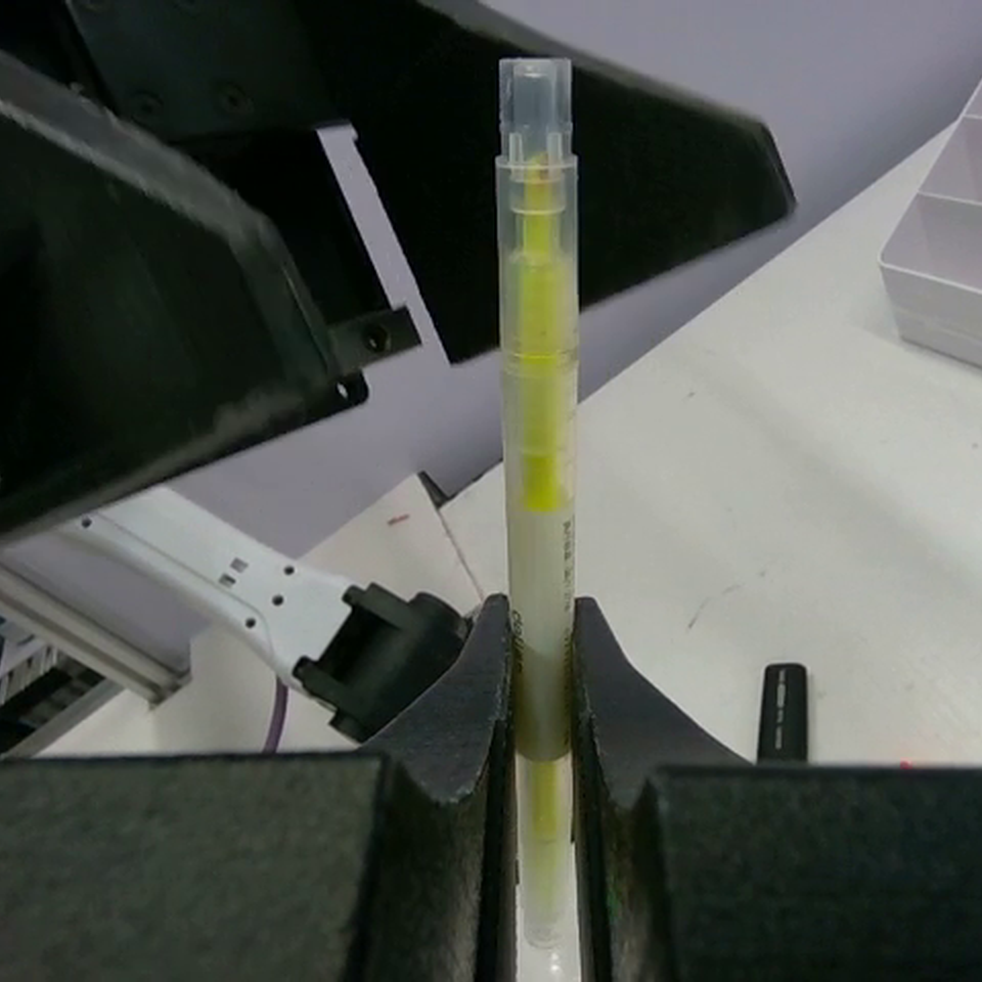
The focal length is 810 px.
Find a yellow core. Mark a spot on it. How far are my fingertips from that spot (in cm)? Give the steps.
Where the fingertips would meet: pixel (548, 600), depth ≈ 14.9 cm
Yellow core: pixel (537, 369), depth ≈ 9.9 cm
Ahead = object depth - fingertip depth = 9.9 - 14.9 = -5.0 cm
Right of the fingertips ≈ -0.1 cm
Down from the fingertips ≈ -3.4 cm
Straight-line distance = √(ahead² + right² + down²) = √((-5.0)² + (-0.1)² + (-3.4)²) = 6.0 cm
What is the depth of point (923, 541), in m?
0.477
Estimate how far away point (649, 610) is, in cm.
54.1
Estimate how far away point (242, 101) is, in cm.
14.3
